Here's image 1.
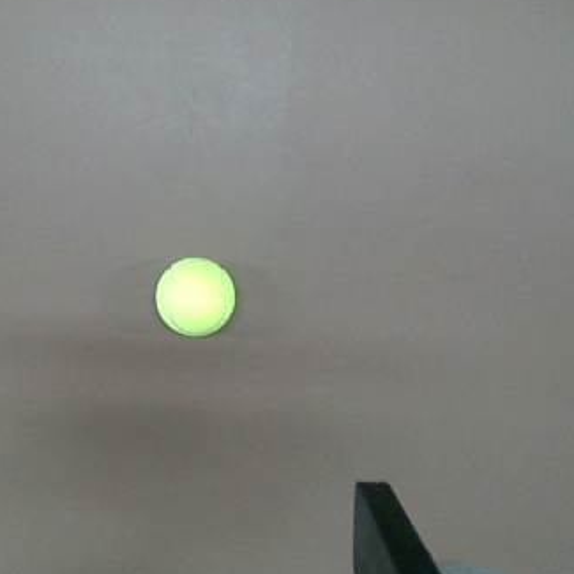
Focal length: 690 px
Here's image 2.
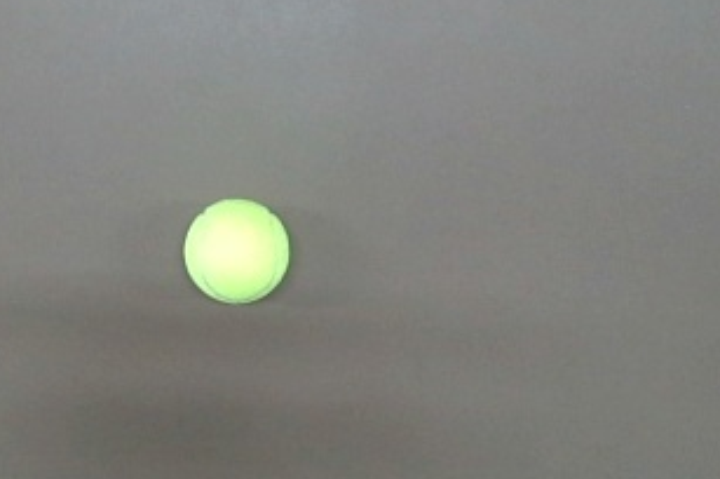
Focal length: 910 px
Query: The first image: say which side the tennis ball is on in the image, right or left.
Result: left
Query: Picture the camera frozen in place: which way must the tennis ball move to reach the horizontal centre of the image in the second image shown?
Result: right
